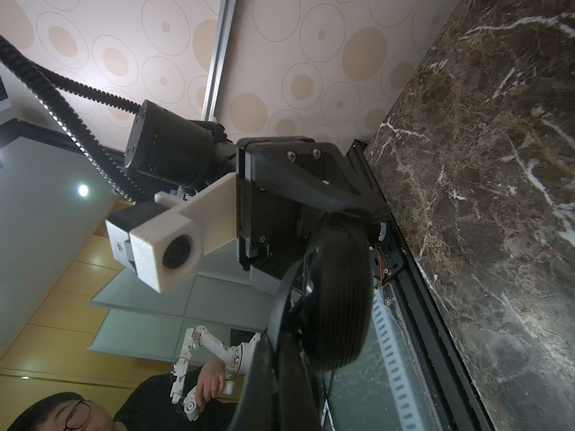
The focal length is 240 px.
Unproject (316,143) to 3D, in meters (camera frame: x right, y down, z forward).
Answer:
(0.020, -0.046, 0.168)

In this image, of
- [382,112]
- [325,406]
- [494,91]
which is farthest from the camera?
[382,112]

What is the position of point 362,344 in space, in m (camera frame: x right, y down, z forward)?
(0.031, 0.050, 0.103)

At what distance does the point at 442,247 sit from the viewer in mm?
375

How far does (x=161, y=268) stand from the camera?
122mm

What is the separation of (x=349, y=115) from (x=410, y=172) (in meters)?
0.266

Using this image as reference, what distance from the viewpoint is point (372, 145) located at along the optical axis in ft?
2.055

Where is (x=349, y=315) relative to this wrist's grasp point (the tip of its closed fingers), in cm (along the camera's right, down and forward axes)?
(2.8, -1.3, 0.2)

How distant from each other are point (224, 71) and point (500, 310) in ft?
2.150

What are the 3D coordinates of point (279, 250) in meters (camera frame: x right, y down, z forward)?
(-0.007, 0.027, 0.201)

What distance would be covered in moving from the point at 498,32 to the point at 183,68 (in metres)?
0.609

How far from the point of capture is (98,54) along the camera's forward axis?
54.8cm

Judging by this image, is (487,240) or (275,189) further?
(487,240)

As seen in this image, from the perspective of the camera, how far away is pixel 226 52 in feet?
1.830

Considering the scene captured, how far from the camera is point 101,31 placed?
0.521 meters

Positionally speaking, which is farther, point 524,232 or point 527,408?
point 524,232

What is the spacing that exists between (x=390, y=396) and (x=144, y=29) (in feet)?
2.707

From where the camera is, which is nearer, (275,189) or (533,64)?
(275,189)

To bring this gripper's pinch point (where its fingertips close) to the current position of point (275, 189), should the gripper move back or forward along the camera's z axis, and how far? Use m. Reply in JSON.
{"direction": "forward", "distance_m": 0.052}

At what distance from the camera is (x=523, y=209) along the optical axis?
0.290 m

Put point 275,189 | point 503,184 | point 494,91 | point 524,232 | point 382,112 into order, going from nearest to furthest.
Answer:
point 275,189 < point 524,232 < point 503,184 < point 494,91 < point 382,112

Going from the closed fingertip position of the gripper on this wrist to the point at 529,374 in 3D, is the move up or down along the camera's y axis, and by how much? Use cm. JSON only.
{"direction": "down", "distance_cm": 9.7}

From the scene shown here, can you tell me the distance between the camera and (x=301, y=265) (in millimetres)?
111

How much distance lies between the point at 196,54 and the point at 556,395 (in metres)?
0.759

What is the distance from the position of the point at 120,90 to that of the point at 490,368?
86.5cm

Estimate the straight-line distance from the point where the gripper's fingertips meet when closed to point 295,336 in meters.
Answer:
0.009

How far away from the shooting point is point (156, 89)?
1.975ft
